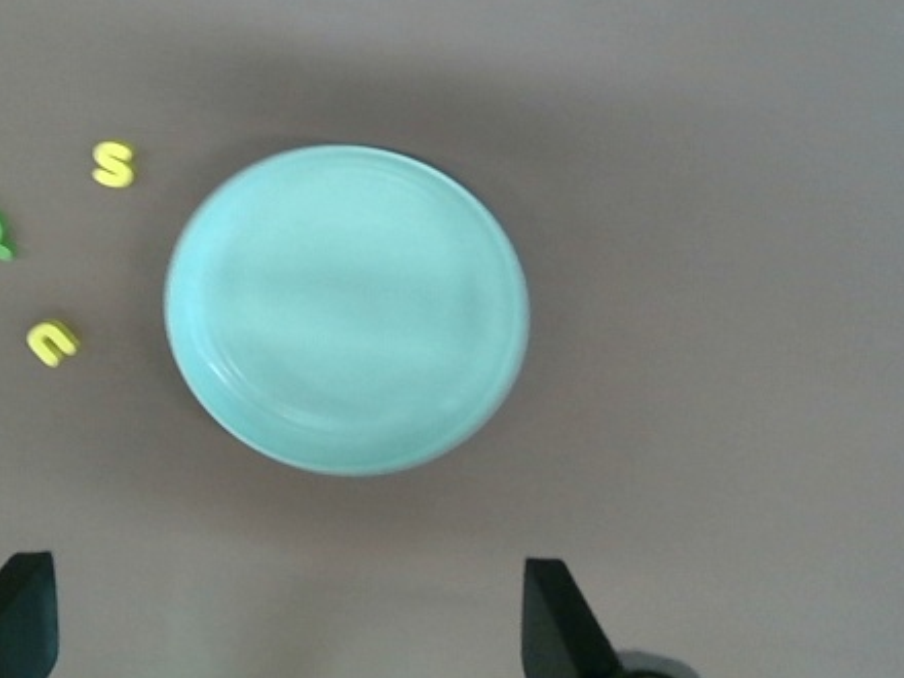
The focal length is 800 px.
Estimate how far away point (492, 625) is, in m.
0.545
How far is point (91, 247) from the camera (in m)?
0.457
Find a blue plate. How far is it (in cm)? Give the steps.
Pixel: (348, 294)
Edge pixels: (165, 310), (526, 310)
Apparent size = 526 − 165 = 361 px
True size ≈ 19.8 cm
Distance from the camera = focal length × true size ÷ apparent size = 800 × 19.8 ÷ 361 = 43.9 cm
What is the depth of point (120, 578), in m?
0.545
